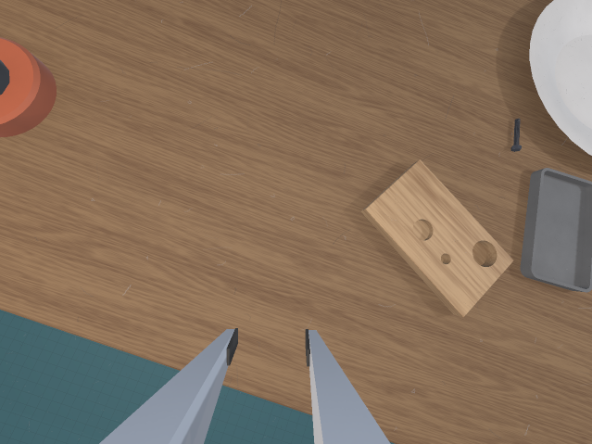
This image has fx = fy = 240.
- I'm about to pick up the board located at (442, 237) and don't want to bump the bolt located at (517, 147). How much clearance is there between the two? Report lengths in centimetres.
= 10
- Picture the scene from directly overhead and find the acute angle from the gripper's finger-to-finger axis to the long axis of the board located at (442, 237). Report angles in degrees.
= 48
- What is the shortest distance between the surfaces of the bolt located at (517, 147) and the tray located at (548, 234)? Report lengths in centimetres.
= 3
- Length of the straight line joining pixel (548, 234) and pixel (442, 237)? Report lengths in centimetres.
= 13
